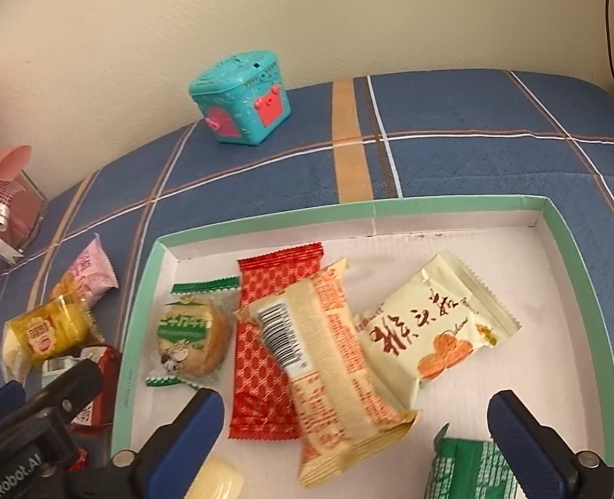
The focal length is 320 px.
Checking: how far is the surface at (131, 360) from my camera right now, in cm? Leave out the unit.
18.6

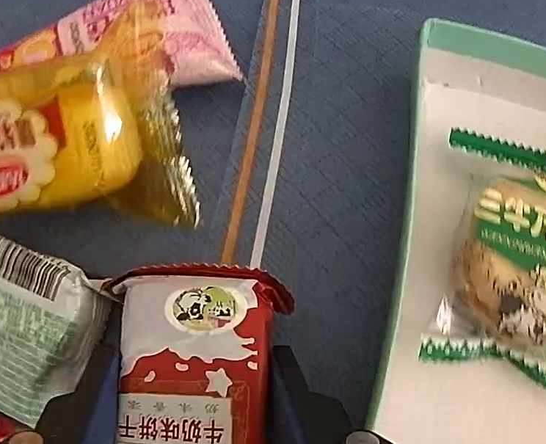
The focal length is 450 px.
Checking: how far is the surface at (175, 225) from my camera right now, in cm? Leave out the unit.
15.0

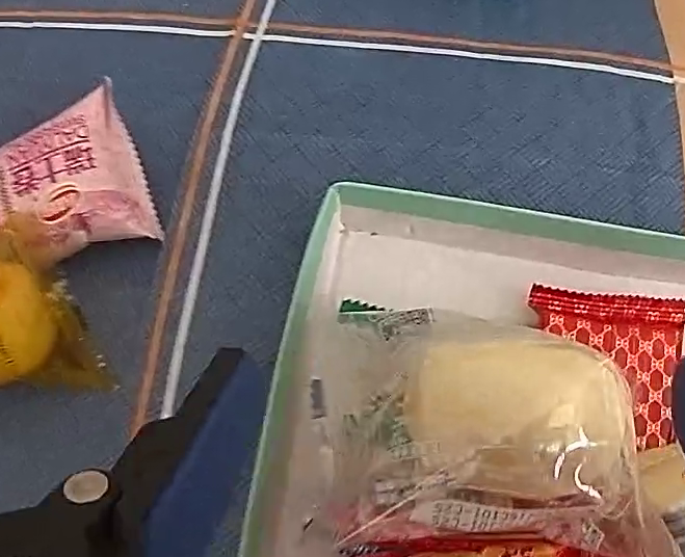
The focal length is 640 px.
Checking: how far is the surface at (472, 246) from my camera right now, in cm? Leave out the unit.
22.6

